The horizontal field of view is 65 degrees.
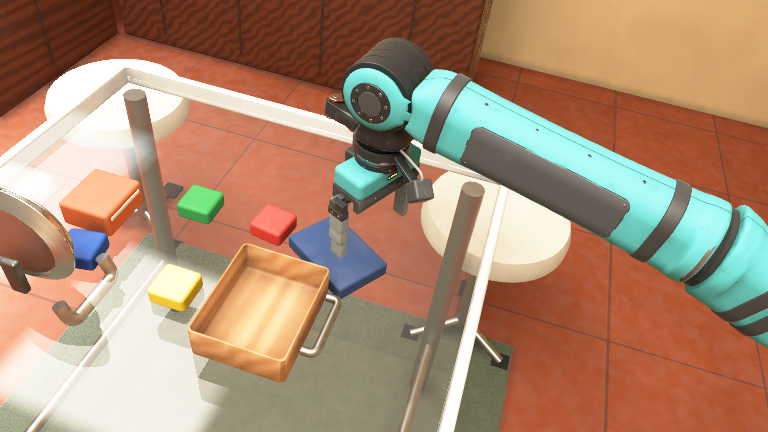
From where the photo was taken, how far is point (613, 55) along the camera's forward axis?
2.75m

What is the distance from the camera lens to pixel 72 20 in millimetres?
2419

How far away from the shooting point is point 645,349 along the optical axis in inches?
70.26

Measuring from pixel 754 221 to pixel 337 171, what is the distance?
0.43 m

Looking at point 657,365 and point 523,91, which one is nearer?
point 657,365

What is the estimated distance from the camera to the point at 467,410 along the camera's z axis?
5.128 ft

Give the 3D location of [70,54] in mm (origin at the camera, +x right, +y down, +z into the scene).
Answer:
(-1276, -658, 2462)

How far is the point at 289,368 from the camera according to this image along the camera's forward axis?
2.482ft

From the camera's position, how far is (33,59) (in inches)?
89.76

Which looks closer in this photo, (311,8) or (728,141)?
(311,8)

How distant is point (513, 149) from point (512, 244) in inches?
30.52

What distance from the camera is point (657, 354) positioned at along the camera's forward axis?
5.828ft

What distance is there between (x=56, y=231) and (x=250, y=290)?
0.838ft

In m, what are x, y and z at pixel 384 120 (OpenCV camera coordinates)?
(0.001, -0.102, 0.645)

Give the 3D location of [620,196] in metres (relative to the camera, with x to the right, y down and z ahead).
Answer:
(0.229, -0.019, 0.585)

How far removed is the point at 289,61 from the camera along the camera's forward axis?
2.56 metres

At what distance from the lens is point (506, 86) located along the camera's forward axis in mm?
2773

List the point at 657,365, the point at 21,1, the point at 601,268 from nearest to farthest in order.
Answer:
the point at 657,365 → the point at 601,268 → the point at 21,1

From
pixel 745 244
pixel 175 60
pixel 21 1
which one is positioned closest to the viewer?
pixel 745 244

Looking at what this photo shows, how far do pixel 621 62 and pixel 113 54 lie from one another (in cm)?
225.5

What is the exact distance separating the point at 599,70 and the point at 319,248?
232.8 centimetres

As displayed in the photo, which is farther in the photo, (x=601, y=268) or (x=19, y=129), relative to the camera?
(x=19, y=129)

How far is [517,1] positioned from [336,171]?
7.521 ft
